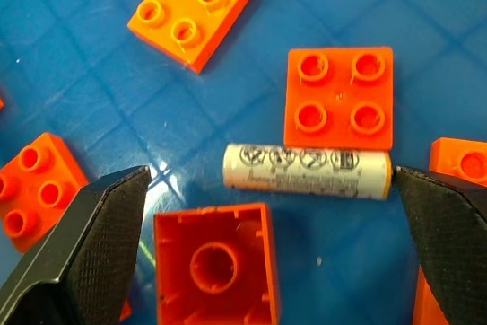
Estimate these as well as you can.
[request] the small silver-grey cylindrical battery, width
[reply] 1.3 cm
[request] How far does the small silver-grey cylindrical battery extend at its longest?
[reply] 5.0 cm
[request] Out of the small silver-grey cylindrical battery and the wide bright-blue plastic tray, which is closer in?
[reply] the small silver-grey cylindrical battery
